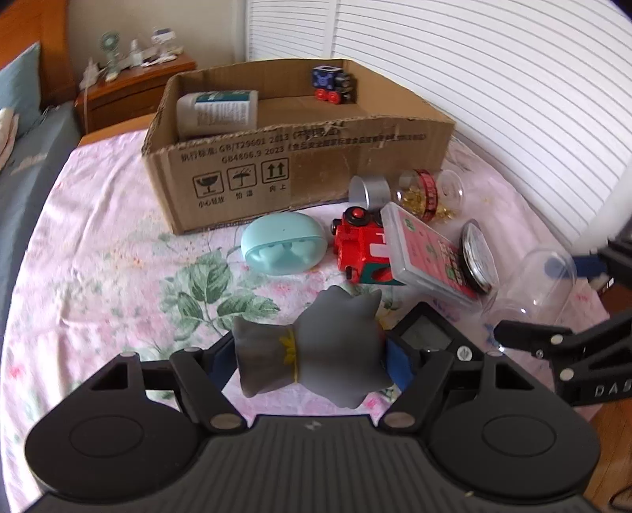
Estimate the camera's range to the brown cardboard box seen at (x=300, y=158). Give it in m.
0.201 m
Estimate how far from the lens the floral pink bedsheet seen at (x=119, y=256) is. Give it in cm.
20.1 cm
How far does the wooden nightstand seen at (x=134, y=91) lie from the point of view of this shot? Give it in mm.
777 mm
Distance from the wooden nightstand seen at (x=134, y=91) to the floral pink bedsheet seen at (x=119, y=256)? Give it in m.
0.974 m
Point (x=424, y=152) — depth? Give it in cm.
23.3 cm
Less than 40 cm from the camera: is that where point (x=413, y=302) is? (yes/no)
yes
